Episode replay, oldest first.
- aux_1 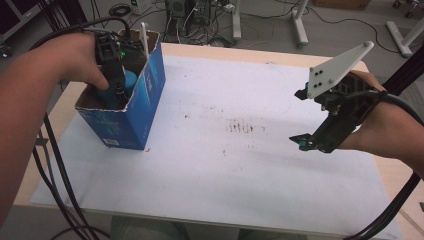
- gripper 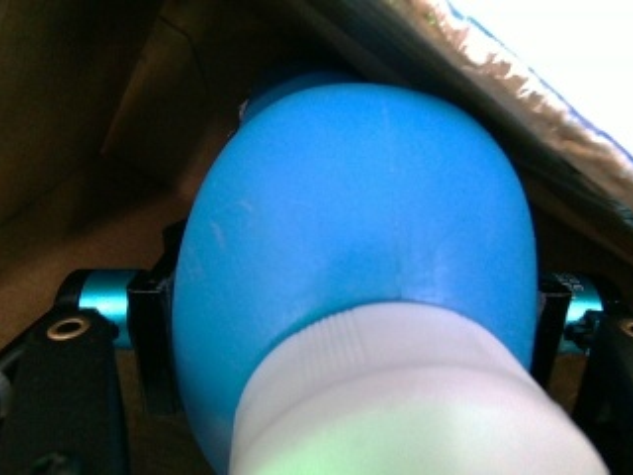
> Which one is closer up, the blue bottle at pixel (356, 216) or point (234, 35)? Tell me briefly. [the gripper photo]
The blue bottle at pixel (356, 216), by the look of it.
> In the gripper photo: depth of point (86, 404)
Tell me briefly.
Point (86, 404) sits about 0.059 m away.
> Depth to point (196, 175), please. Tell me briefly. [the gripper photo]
Somewhere near 0.210 m.
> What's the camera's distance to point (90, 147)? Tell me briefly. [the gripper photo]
The camera is 0.176 m from point (90, 147).
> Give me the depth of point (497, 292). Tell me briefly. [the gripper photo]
0.073 m, roughly.
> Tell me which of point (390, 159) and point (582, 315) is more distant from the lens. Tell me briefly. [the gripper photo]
Point (582, 315), by depth.
